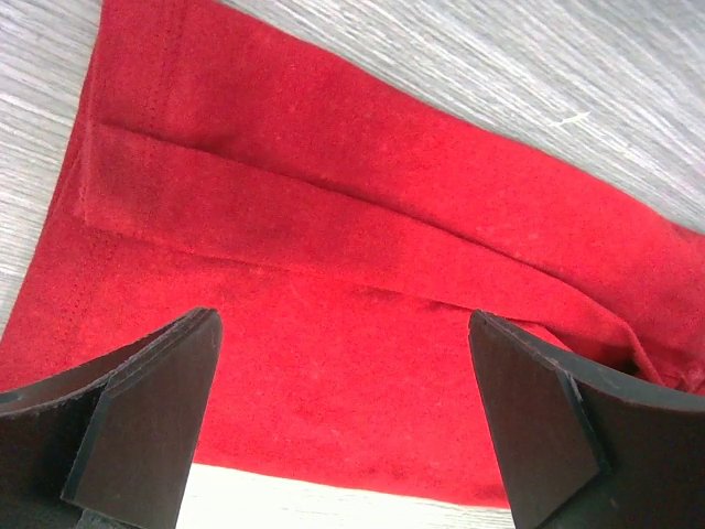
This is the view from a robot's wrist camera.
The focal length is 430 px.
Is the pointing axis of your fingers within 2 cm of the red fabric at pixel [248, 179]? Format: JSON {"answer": false}
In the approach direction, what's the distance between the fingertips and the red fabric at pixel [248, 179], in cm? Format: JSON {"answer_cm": 6.1}
